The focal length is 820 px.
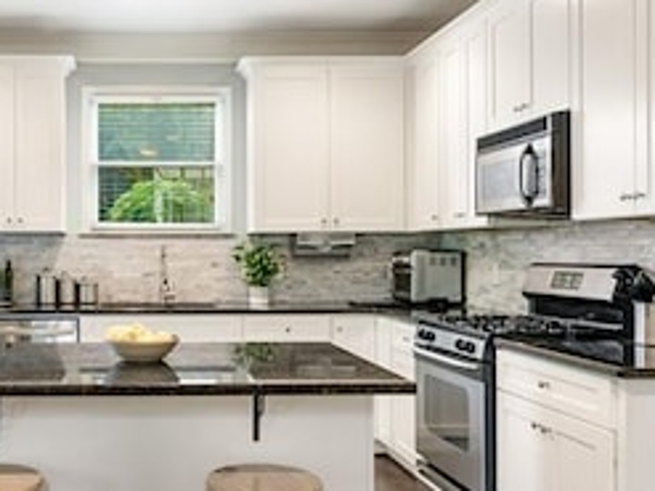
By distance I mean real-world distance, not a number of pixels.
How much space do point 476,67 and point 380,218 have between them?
1323mm

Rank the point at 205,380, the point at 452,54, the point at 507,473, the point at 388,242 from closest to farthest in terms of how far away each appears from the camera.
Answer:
the point at 205,380 < the point at 507,473 < the point at 452,54 < the point at 388,242

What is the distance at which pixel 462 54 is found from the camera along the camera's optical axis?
15.5 feet

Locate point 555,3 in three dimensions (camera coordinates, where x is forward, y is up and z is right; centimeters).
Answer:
(374, 101, 92)

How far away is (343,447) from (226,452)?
37cm

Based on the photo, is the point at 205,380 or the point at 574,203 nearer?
the point at 205,380

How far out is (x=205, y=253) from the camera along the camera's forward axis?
564cm

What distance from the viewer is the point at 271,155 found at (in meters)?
5.39

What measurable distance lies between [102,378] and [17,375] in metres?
0.26

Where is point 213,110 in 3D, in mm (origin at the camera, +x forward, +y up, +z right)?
(5717, 942, -816)

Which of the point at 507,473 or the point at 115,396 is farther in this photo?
the point at 507,473

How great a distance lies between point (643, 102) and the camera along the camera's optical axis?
3184mm

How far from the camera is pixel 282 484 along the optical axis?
7.68 ft

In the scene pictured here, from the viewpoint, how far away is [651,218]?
11.7 feet

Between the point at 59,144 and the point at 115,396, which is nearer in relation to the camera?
the point at 115,396

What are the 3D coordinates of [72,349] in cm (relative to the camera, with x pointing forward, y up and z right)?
(298, -39, -96)

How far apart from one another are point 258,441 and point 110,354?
2.20 feet

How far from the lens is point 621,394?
9.36ft

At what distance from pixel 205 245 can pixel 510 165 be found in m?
2.35

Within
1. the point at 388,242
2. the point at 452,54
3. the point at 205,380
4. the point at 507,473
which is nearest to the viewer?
the point at 205,380

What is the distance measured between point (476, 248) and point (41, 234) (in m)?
2.85

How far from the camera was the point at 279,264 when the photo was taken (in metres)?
5.59

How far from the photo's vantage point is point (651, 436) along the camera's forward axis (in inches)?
112
